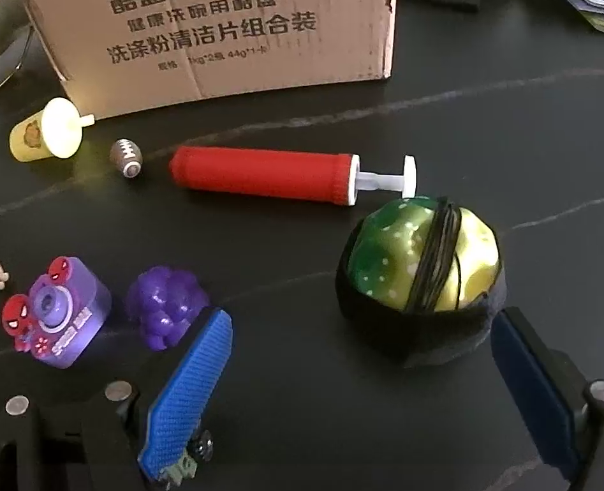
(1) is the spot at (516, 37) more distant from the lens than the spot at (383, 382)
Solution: yes
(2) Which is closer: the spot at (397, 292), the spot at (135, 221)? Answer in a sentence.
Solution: That's the spot at (397, 292).
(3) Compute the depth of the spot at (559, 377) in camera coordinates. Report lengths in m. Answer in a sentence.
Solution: That's 0.067 meters.
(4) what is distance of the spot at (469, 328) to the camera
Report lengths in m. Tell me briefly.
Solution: Depth: 0.117 meters.
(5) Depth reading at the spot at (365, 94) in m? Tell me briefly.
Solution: Somewhere near 0.241 meters.
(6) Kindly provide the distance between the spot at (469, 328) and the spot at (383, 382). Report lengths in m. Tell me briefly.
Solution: roughly 0.051 meters
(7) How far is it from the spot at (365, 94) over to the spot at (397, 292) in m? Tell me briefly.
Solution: Around 0.169 meters.
